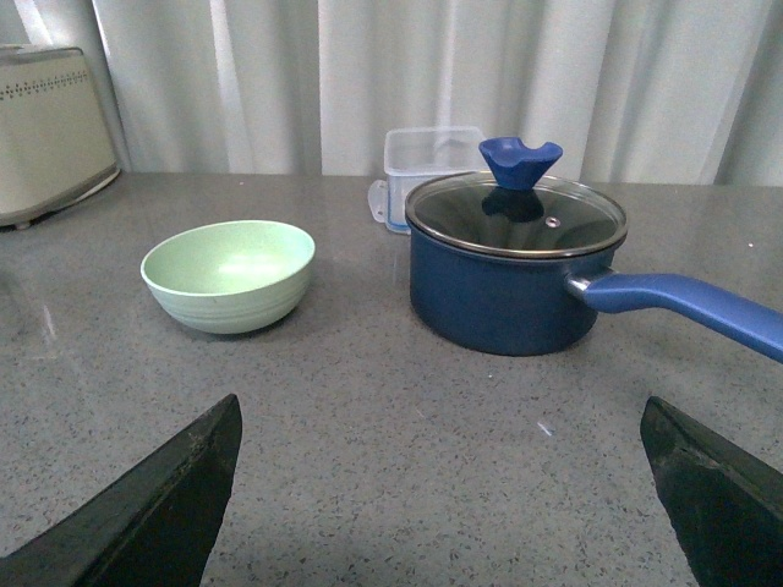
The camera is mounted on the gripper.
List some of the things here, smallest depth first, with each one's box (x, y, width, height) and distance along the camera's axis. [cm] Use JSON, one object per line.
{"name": "blue pot with lid", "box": [405, 137, 378, 225], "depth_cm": 31.8}
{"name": "light green bowl", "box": [141, 220, 173, 114], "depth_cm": 44.5}
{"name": "beige toaster", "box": [0, 45, 120, 182], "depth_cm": 61.4}
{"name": "white curtain", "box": [0, 0, 783, 186], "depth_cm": 68.1}
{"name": "clear plastic container", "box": [368, 126, 120, 108], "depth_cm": 72.6}

